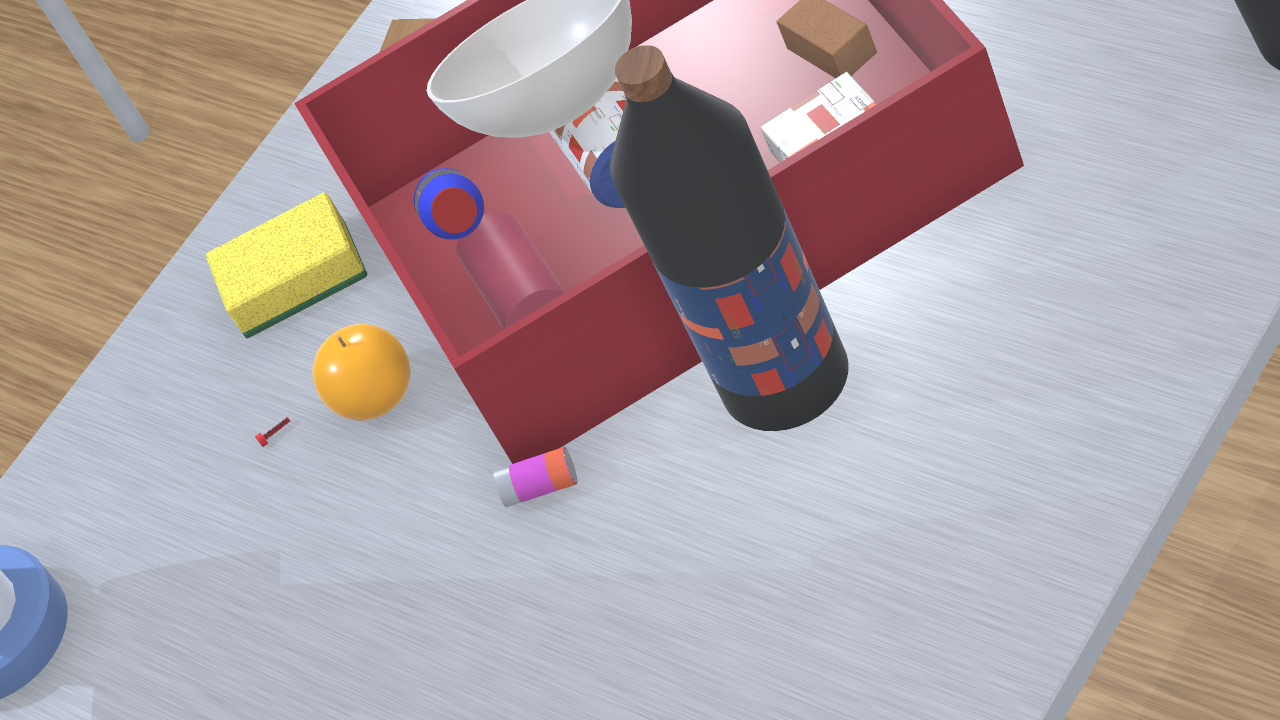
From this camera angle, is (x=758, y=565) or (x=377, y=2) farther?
(x=377, y=2)

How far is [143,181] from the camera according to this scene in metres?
3.636

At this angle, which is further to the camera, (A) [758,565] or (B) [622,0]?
(B) [622,0]

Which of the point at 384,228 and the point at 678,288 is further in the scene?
the point at 384,228

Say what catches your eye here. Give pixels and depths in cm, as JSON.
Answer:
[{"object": "bottle", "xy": [724, 248], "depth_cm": 172.0}, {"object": "cylinder", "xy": [507, 268], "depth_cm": 195.2}]

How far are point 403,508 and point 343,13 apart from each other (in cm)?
188.2

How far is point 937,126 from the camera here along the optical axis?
187.0cm

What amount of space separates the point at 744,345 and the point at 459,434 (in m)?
0.252

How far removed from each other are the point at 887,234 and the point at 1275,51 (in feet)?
0.927

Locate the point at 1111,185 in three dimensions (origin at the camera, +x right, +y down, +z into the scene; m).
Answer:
(0.313, -0.116, 1.898)

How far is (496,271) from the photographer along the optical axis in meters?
1.955

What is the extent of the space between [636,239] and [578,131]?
0.086 metres

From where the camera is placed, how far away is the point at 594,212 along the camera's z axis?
2.027 m

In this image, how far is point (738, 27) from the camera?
2.092m

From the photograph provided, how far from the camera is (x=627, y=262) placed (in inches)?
71.96

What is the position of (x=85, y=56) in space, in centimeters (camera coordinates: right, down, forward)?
(-69.2, -37.9, 356.1)

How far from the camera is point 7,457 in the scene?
341.9 centimetres

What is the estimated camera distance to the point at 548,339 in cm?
184.0
